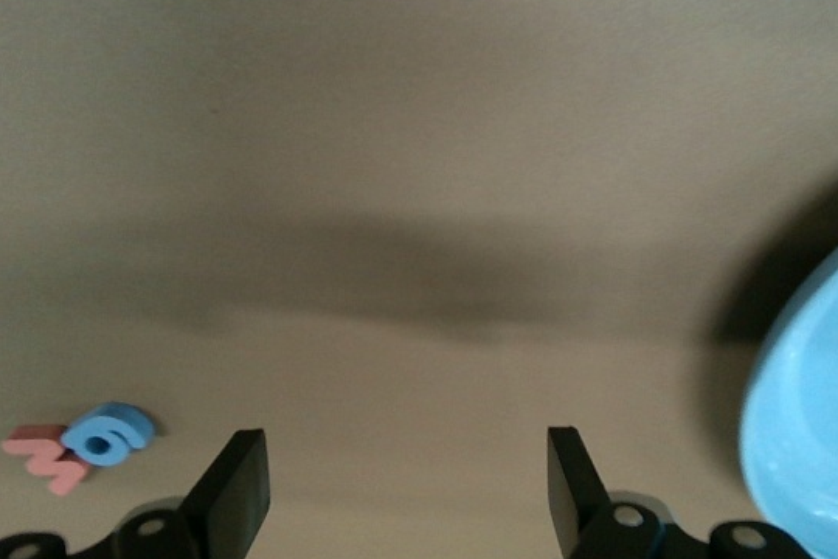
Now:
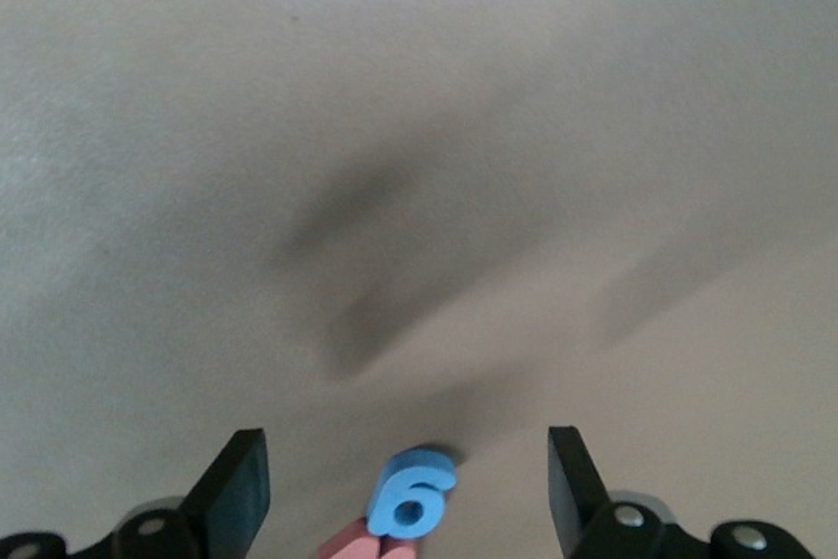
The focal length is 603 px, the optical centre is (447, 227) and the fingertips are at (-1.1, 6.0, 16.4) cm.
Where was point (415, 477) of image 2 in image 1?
[116, 426]
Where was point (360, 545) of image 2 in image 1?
[48, 445]
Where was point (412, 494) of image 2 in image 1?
[107, 435]
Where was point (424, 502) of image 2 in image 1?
[113, 445]
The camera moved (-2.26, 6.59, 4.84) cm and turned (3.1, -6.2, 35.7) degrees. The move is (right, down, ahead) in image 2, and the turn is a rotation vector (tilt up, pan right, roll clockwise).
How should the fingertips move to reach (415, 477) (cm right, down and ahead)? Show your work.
Match in image 1: (116, 426)
Lens distortion: small
With the camera's turn undone = (116, 426) rotated by (-3.1, 6.2, -35.7) degrees = (367, 588)
Disparity in y = 588 − 477 = 111 px
Pixels from centre = 588 − 227 = 361 px
Depth = (focal length × move down − pixels from centre × move ahead) ÷ disparity = (603 × 6.59 − 361 × 4.84) ÷ 111 = (3973.77 − 1747.24) ÷ 111 = 2226.53 ÷ 111 = 20.1 cm
Right of the camera = (x − centre x) × depth ÷ focal length = (415 − 447) × 20.1 ÷ 603 = -1.1 cm
Down from the camera = (y − centre y) × depth ÷ focal length = (477 − 227) × 20.1 ÷ 603 = 8.3 cm
From the fingertips = (right, down, depth) − fingertips = (-1.1, 8.3, 20.1) − (-1.1, 6.0, 16.4) = (0.0, 2.3, 3.7) cm
Is that point where the fingertips would close? no
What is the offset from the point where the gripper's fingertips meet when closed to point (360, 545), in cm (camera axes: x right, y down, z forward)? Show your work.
Match in image 1: (48, 445)
Lens distortion: small
With the camera's turn undone = (48, 445) rotated by (-3.1, 6.2, -35.7) degrees = (325, 640)
Disparity in y = 640 − 545 = 95 px
Pixels from centre = 640 − 227 = 413 px
Depth = (focal length × move down − pixels from centre × move ahead) ÷ disparity = (603 × 6.59 − 413 × 4.84) ÷ 95 = (3973.77 − 1998.92) ÷ 95 = 1974.85 ÷ 95 = 20.8 cm
Right of the camera = (x − centre x) × depth ÷ focal length = (360 − 447) × 20.8 ÷ 603 = -3.0 cm
Down from the camera = (y − centre y) × depth ÷ focal length = (545 − 227) × 20.8 ÷ 603 = 11.0 cm
From the fingertips = (right, down, depth) − fingertips = (-3.0, 11.0, 20.8) − (-1.1, 6.0, 16.4) = (-1.9, 5.0, 4.4) cm
Is that point where the fingertips would close? no
